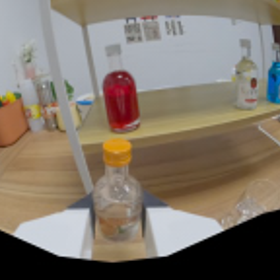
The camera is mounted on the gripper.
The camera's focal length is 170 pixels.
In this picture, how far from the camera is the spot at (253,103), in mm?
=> Looks like 199 mm.
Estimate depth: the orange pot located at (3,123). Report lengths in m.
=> The depth is 0.455 m.
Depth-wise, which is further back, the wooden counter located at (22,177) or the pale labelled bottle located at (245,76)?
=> The wooden counter is deeper.
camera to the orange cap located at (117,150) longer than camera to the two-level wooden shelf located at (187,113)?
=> Nope
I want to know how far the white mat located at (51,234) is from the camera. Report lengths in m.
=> Estimated at 0.065 m.
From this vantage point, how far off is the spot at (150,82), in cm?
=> About 196.5 cm.
